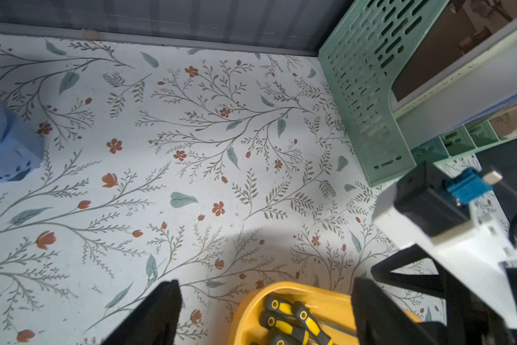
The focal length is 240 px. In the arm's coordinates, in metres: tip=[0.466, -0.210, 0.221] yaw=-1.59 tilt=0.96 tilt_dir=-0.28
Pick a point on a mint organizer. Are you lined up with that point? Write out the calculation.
Mint organizer: pixel (371, 45)
Going straight down, the gripper lands at: (200, 282)
Gap right in the image ≈ 0.201 m
Gap up in the image ≈ 0.295 m
Image right, in the arm's axes = (cos(yaw), sin(yaw)) = (cos(-1.59), sin(-1.59)) = (-0.019, -1.000)
Image up, in the arm's axes = (-sin(yaw), cos(yaw)) = (1.000, -0.019)
Move = gap right * image right + gap up * image up = 0.201 * (-0.019, -1.000) + 0.295 * (1.000, -0.019) = (0.291, -0.207) m
Goal = tip + move = (0.466, -0.210) + (0.291, -0.207) = (0.757, -0.417) m
Distance to move = sqrt(0.291^2 + (-0.207)^2) = 0.357 m
Lined up (within 0.02 m)? 0.357 >= 0.02, so no
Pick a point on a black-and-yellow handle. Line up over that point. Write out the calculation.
Black-and-yellow handle: pixel (271, 320)
Going straight down, the gripper lands at: (200, 282)
Gap right in the image ≈ 0.081 m
Gap up in the image ≈ -0.036 m
Image right, in the arm's axes = (cos(yaw), sin(yaw)) = (cos(-1.59), sin(-1.59)) = (-0.019, -1.000)
Image up, in the arm's axes = (-sin(yaw), cos(yaw)) = (1.000, -0.019)
Move = gap right * image right + gap up * image up = 0.081 * (-0.019, -1.000) + (-0.036) * (1.000, -0.019) = (-0.038, -0.080) m
Goal = tip + move = (0.466, -0.210) + (-0.038, -0.080) = (0.428, -0.290) m
Distance to move = sqrt((-0.038)^2 + (-0.080)^2) = 0.089 m
Already lined up (within 0.02 m)? 0.089 >= 0.02, so no
